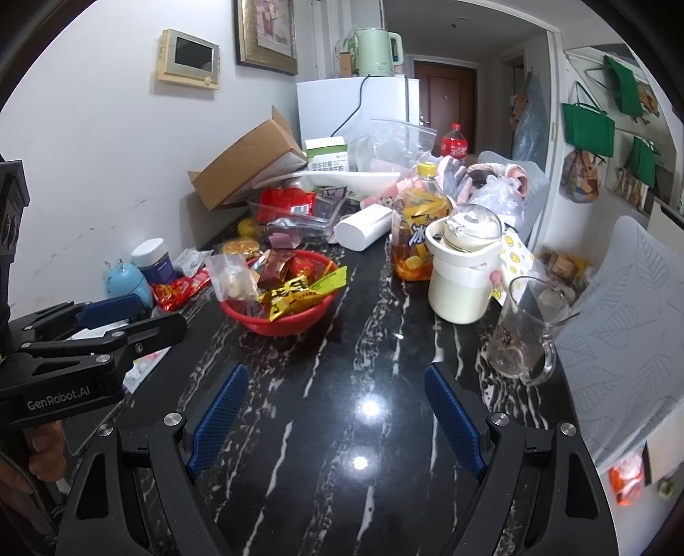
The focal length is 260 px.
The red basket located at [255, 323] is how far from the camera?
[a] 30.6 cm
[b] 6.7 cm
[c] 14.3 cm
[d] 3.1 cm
a

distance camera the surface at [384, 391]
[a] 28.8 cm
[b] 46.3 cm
a

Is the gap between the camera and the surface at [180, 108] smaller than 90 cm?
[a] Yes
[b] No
a

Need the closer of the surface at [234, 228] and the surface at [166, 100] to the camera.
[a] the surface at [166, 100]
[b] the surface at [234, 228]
a

